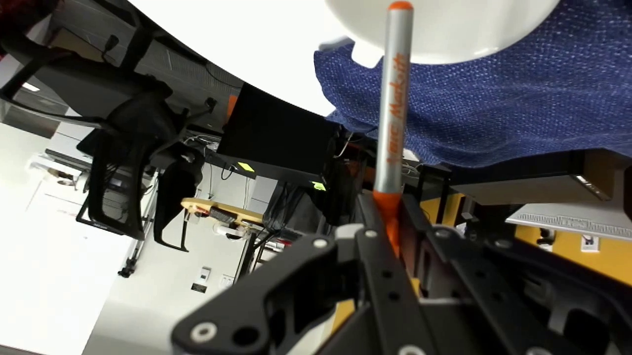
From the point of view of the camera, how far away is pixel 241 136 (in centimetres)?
178.2

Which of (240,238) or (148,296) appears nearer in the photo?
(240,238)

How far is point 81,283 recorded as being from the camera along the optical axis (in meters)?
3.612

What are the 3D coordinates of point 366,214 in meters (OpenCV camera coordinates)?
(0.019, 0.015, 0.147)

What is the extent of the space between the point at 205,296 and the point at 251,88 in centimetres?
278.8

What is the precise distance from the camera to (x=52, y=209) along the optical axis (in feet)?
12.005

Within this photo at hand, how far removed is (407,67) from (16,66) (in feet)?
6.073

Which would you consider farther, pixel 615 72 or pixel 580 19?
pixel 615 72

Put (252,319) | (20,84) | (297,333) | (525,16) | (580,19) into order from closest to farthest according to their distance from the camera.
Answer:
(252,319)
(297,333)
(525,16)
(580,19)
(20,84)

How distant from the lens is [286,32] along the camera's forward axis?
0.331 metres

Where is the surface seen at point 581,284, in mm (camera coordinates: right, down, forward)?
(72, 29, 100)

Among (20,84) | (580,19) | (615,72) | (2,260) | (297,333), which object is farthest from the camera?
(2,260)

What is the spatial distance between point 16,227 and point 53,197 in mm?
410

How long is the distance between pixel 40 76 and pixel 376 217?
1.725 m

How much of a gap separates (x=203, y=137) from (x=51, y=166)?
1.511 meters

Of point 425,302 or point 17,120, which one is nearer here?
point 425,302

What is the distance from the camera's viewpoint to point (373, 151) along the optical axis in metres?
2.537

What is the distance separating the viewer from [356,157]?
8.443ft

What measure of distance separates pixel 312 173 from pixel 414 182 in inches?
52.33

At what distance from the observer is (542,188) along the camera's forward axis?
1195 millimetres

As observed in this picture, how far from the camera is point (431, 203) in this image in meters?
2.775

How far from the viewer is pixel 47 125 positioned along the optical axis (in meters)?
3.740

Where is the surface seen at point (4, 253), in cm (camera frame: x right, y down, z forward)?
(-302.2, 71.8, 348.2)
